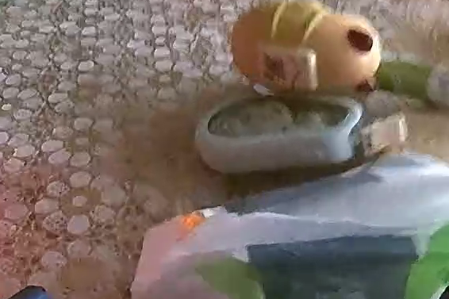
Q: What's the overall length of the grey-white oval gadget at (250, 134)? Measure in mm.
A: ~76 millimeters
